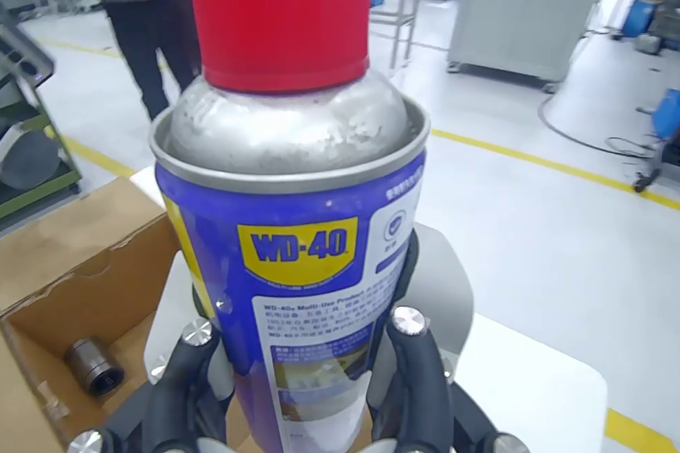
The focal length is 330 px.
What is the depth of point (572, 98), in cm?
273.7
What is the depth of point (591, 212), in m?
1.669
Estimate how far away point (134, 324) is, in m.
0.500
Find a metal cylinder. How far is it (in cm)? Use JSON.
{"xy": [93, 367], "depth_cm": 40.8}
